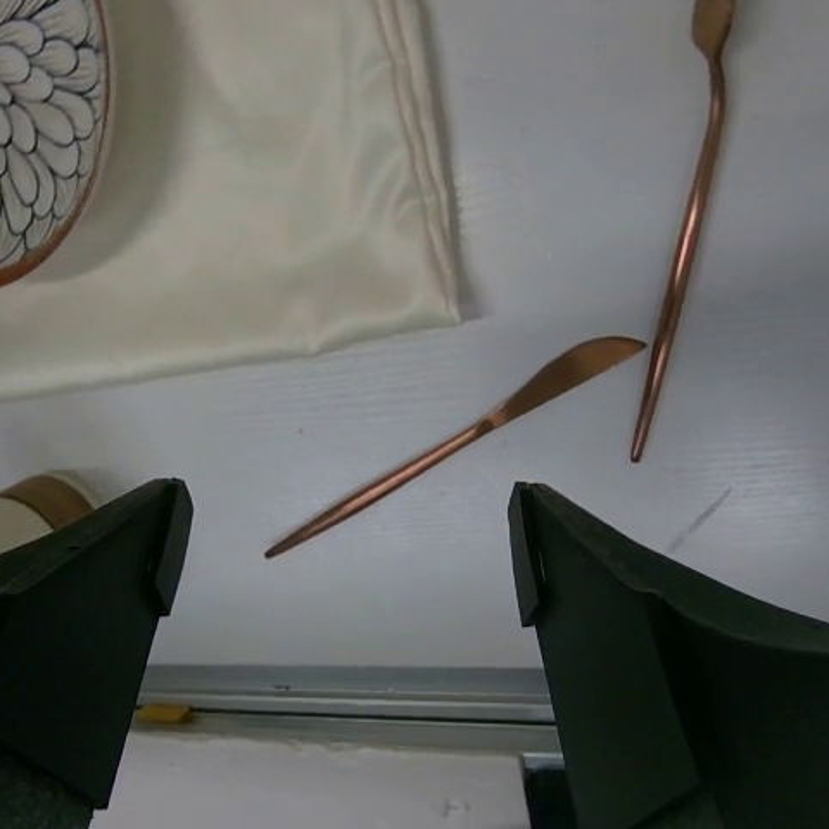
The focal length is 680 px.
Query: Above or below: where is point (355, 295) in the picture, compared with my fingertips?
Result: above
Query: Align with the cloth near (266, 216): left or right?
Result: left
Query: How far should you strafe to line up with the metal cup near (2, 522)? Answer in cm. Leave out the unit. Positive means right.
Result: -18.3
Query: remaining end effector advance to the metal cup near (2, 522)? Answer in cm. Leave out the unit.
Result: 9.3
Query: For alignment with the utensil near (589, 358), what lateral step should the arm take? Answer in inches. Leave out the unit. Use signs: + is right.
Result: 3.8
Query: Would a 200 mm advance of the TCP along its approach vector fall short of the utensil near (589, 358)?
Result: no
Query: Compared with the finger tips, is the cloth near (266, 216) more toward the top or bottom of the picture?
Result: top
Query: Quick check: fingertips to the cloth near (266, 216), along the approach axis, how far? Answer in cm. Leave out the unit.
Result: 18.2
